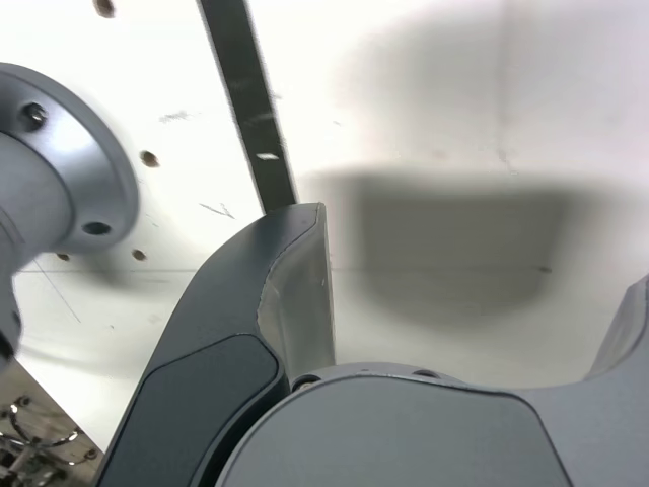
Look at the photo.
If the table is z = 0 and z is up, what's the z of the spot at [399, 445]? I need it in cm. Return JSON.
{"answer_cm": 13.7}
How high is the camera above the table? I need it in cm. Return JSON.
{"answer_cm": 16.4}
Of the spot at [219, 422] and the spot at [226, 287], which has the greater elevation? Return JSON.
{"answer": "spot at [219, 422]"}
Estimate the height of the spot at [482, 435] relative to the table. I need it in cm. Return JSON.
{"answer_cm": 13.4}
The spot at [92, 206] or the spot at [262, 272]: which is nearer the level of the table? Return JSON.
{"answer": "spot at [92, 206]"}
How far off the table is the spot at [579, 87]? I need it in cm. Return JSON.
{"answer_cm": 0.0}
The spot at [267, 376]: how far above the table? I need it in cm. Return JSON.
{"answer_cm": 12.6}
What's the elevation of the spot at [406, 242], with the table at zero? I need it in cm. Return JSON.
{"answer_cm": 0.0}
